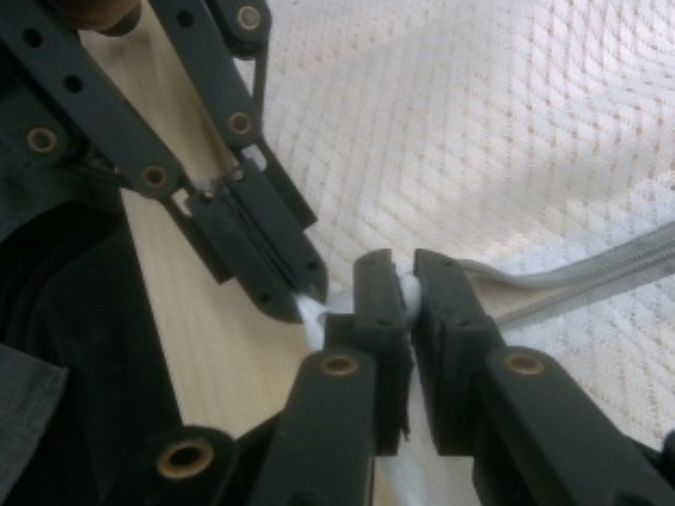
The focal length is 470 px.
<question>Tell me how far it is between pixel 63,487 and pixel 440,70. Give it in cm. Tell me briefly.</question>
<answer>It's about 21.6 cm.</answer>
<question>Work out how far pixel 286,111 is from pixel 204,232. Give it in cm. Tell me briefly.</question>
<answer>Around 7.1 cm.</answer>
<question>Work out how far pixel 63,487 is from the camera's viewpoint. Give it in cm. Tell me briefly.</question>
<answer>19.0 cm, roughly.</answer>
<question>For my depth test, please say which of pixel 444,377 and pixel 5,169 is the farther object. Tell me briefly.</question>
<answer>Pixel 5,169 sits farther back.</answer>
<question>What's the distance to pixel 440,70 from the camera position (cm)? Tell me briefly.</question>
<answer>Around 16.3 cm.</answer>
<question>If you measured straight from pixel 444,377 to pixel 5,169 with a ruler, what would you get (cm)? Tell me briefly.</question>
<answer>Roughly 24.6 cm.</answer>
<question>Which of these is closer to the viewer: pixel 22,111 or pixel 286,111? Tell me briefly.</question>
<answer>Pixel 22,111 is in front.</answer>
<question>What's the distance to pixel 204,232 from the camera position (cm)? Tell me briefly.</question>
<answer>11.7 cm from the camera.</answer>
